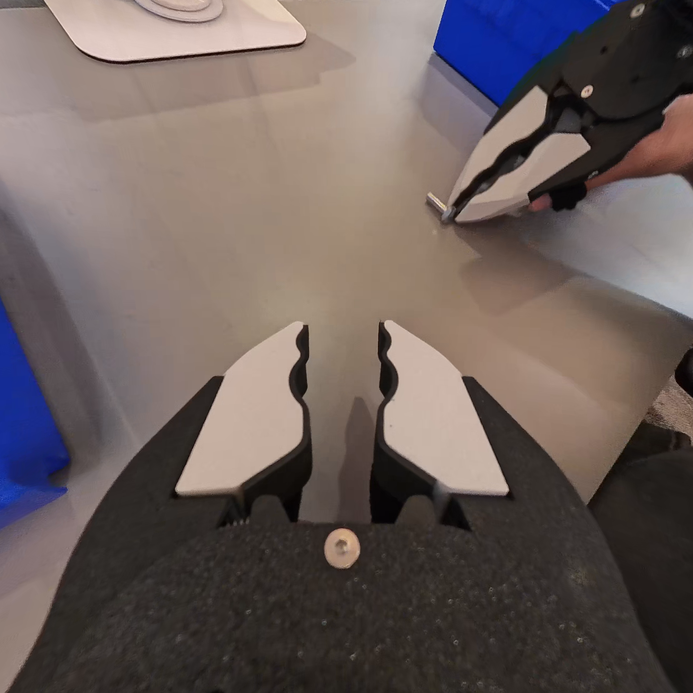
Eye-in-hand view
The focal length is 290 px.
What is the depth value of the surface at (290, 410) in mm? Format: JSON
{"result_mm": 81}

The surface at (428, 496) vs the surface at (393, 299): is the first one farther from the camera? Format: JSON
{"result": false}

am i right that the surface at (297, 217) is further from camera than the surface at (124, 24)
Format: JSON
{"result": false}

what is distance of the surface at (631, 495) to the camera
Report lengths in mm. Format: JSON
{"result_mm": 187}

distance camera the surface at (688, 588)
Report lengths in mm. Format: JSON
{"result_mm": 144}

Measure the surface at (688, 588) to the surface at (124, 24), straight line. Report lengths in mm. Format: JSON
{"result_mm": 571}

What's the spatial distance between the surface at (428, 496) and the surface at (631, 495) in mm? Format: JSON
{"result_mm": 216}

What distance separates the surface at (297, 217) from the surface at (393, 299) in mm? Format: JSON
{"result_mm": 99}

